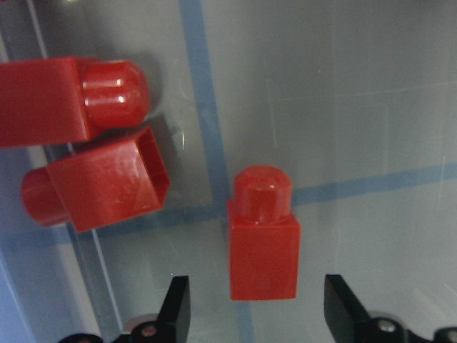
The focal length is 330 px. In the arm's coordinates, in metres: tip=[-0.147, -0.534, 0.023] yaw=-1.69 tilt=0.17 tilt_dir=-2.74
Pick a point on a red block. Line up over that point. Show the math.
Red block: at (264, 229)
Where the gripper would land: (256, 291)
Gap right in the image ≈ 0.003 m
Gap up in the image ≈ 0.038 m
Image right, in the arm's axes = (cos(yaw), sin(yaw)) = (cos(-1.69), sin(-1.69)) = (-0.119, -0.993)
Image up, in the arm's axes = (-sin(yaw), cos(yaw)) = (0.993, -0.119)
Move = gap right × image right + gap up × image up = 0.003 × (-0.119, -0.993) + 0.038 × (0.993, -0.119) = (0.037, -0.008) m
New position = tip + move = (-0.147, -0.534) + (0.037, -0.008) = (-0.110, -0.542) m
Length of the move = √(0.037² + (-0.008)²) = 0.038 m
Lined up already (within 0.02 m)? 0.038 ≥ 0.02, so no
